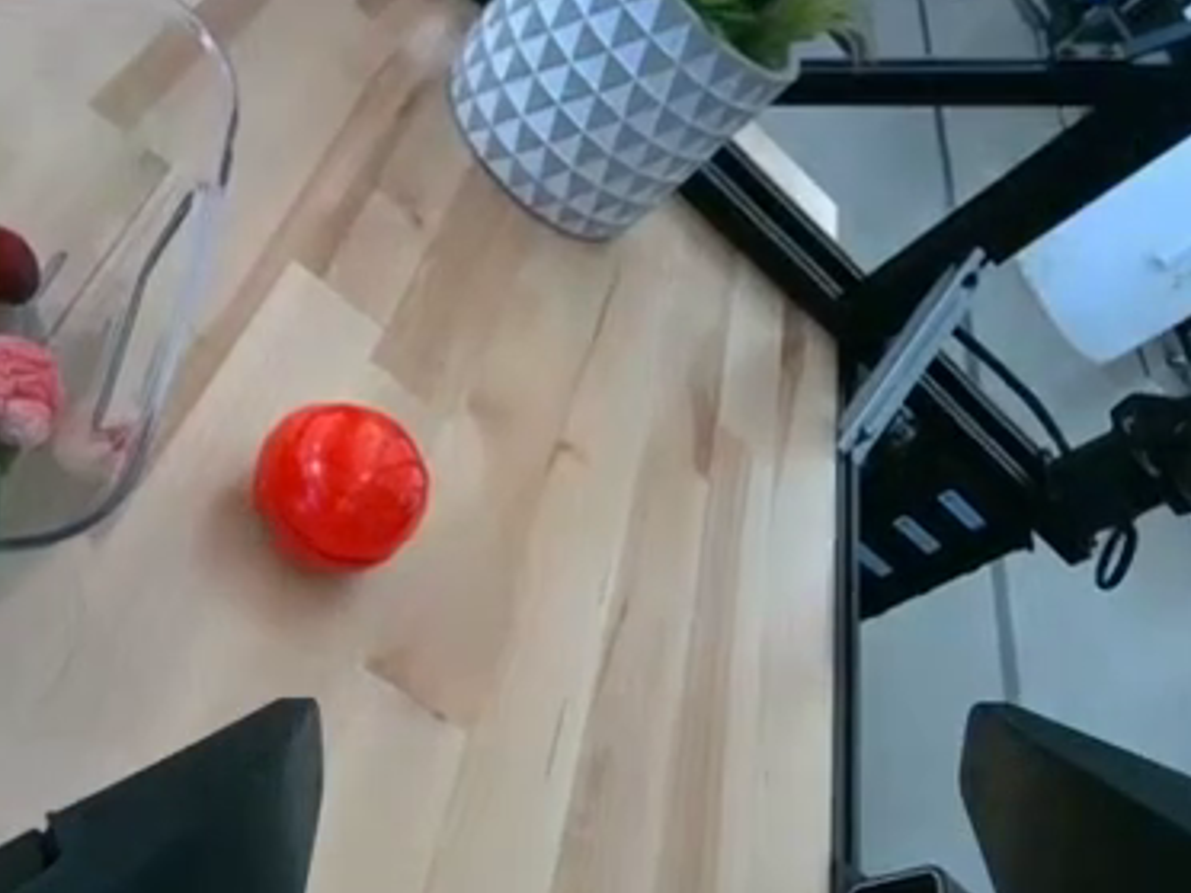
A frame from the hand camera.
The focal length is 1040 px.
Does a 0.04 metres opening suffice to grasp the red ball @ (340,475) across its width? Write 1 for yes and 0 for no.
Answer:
0
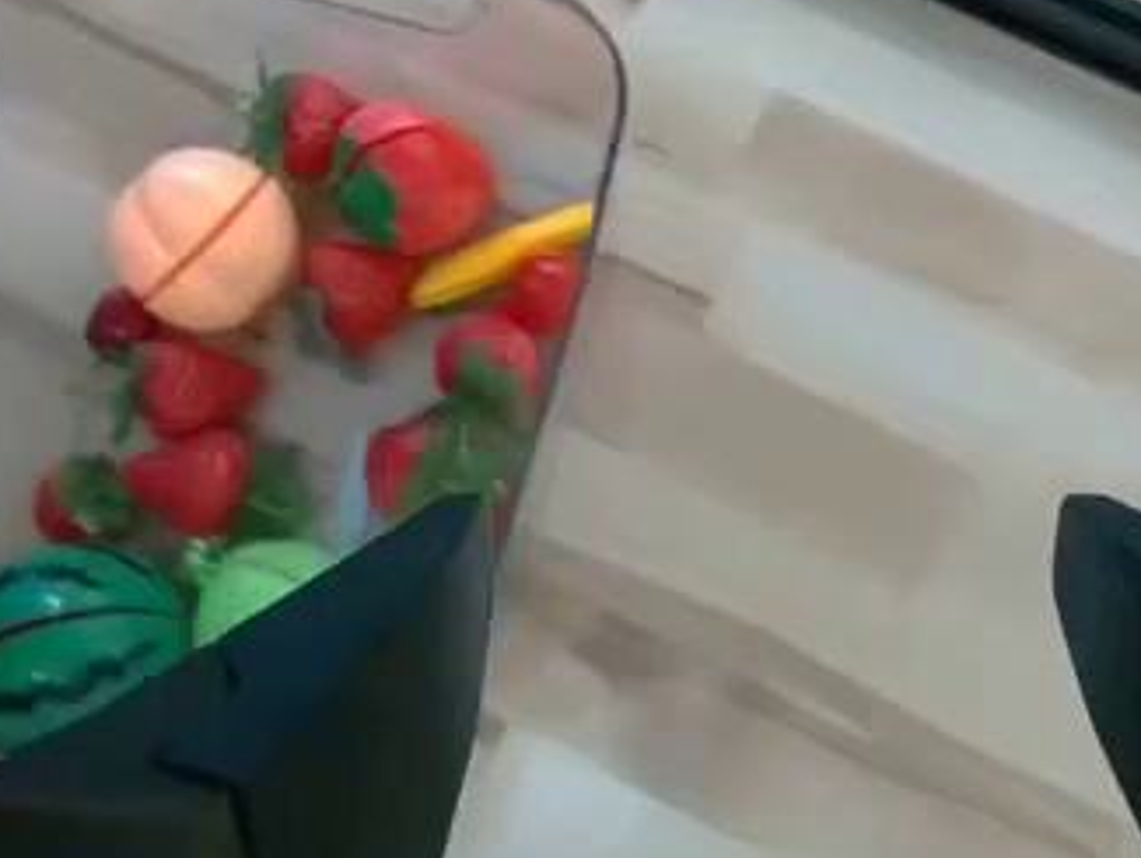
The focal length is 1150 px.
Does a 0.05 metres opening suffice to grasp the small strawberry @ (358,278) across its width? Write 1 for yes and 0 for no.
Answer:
1
